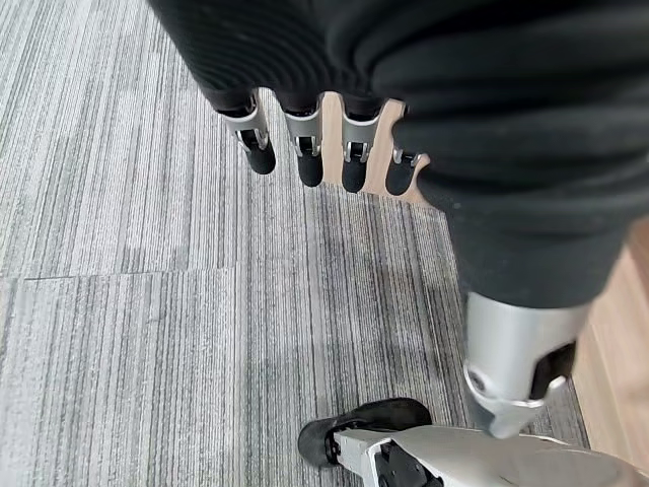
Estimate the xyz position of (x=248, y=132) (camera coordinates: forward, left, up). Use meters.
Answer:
(0.151, 0.039, 0.061)

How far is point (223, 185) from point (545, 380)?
23.15 inches

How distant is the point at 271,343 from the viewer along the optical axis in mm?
501

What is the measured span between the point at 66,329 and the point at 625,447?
816 millimetres

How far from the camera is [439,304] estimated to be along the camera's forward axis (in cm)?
54.6

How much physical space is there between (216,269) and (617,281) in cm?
62.9

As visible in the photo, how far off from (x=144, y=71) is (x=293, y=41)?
769 millimetres

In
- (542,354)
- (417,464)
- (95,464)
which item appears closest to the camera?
(542,354)

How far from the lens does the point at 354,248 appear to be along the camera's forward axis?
1.853 feet

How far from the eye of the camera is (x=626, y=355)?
47.1 centimetres

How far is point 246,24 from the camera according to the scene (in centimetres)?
6.1

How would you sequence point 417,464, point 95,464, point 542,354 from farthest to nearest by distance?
point 95,464 → point 417,464 → point 542,354

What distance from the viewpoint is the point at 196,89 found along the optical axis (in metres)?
0.643

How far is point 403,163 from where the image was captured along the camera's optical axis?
0.510 ft

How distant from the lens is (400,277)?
556 mm

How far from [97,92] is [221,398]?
24.32 inches

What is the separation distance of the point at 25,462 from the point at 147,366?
185mm

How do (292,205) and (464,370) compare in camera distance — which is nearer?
(464,370)

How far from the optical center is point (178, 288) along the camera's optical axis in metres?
0.512

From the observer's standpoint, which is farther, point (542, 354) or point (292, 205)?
point (292, 205)

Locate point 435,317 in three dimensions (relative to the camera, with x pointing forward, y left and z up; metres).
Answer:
(0.539, -0.174, -0.094)

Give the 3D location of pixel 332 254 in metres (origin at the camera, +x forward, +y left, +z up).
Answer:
(0.557, 0.000, 0.012)

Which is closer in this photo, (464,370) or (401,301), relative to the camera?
(464,370)
